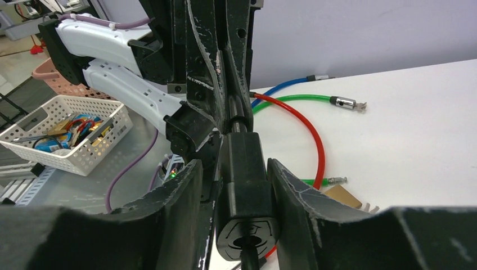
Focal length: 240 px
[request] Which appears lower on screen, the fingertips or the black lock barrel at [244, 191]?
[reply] The black lock barrel at [244, 191].
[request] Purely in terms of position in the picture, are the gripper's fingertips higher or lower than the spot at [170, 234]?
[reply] Higher.
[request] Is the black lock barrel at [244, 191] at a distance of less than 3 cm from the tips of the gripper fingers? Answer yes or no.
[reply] No.
